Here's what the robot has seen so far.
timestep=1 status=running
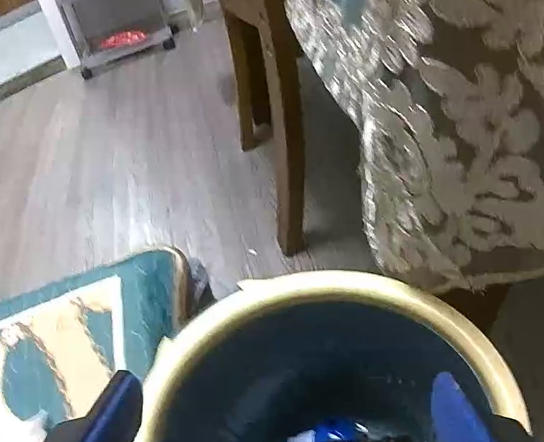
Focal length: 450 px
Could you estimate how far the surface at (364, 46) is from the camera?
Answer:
Approx. 206 mm
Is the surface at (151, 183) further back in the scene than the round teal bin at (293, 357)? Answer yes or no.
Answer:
Yes
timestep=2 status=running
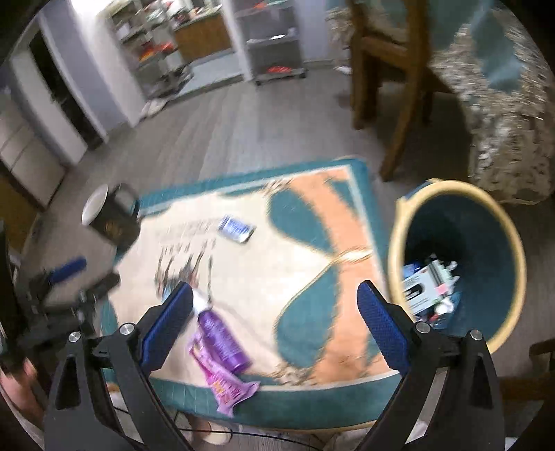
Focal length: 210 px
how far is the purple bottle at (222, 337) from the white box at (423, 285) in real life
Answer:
Approx. 336 mm
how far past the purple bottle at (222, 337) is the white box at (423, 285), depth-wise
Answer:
Approx. 75 mm
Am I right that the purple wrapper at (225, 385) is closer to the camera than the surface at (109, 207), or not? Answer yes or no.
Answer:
Yes
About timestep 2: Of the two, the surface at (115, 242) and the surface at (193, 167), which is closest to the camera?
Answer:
The surface at (115, 242)
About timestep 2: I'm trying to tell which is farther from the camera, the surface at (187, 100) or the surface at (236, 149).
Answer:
The surface at (187, 100)
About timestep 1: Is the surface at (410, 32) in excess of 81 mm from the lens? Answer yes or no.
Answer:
Yes
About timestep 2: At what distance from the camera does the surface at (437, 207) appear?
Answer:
Approx. 262 mm
